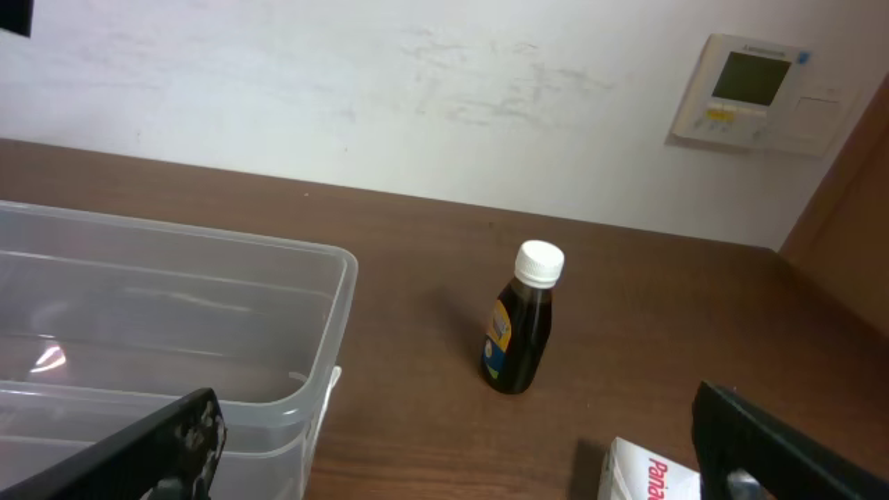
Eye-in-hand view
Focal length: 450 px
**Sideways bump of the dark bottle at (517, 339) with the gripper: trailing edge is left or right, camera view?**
Left

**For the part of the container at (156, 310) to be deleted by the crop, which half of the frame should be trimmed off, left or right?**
Left

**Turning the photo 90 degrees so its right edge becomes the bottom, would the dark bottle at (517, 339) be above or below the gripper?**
Below

